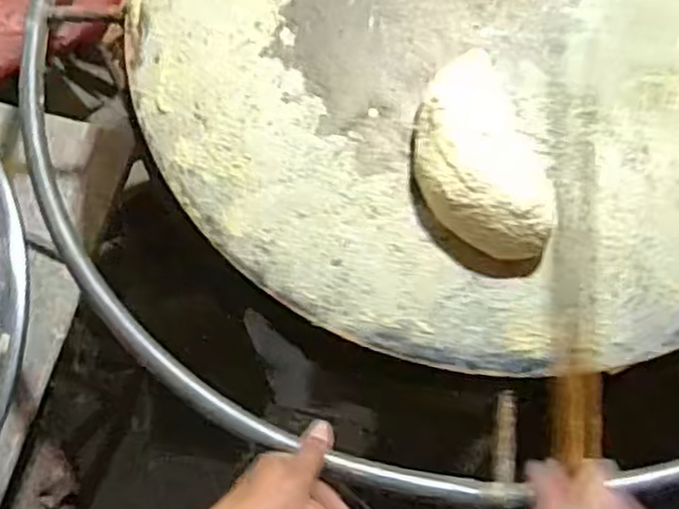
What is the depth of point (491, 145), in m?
0.55
